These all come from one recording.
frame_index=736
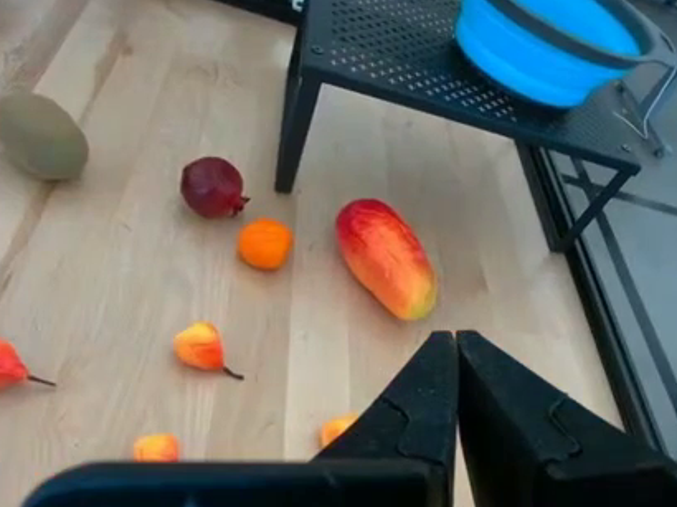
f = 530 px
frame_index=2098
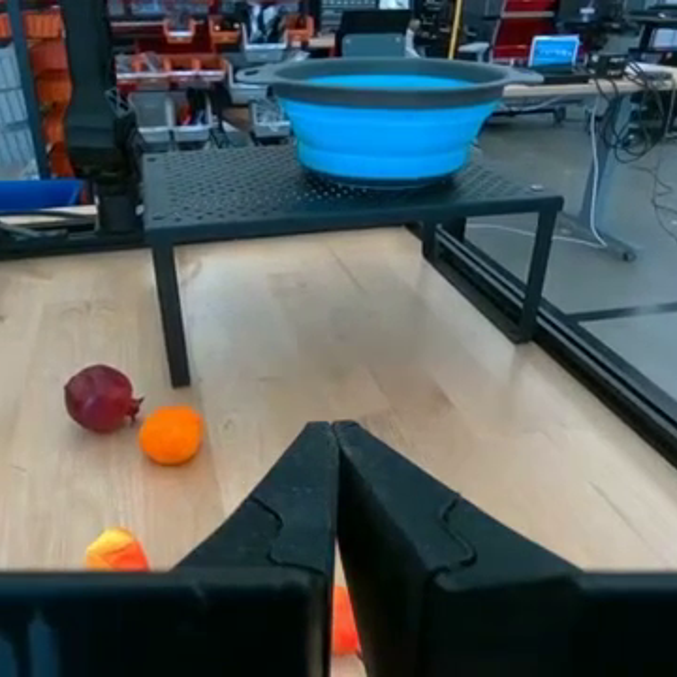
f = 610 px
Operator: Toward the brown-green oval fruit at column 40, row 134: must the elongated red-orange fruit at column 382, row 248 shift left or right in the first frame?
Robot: Left.
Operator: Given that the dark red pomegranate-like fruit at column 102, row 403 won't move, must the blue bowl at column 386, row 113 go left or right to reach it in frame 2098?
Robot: Left.
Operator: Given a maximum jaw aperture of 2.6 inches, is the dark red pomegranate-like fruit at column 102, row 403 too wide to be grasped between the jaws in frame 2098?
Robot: Nope.
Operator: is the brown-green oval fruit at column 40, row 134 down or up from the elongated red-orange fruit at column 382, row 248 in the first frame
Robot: Up.
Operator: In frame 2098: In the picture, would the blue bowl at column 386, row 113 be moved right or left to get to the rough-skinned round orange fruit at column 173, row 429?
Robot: Left.
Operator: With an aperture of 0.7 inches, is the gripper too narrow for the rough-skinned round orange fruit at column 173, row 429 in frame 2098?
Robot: Yep.
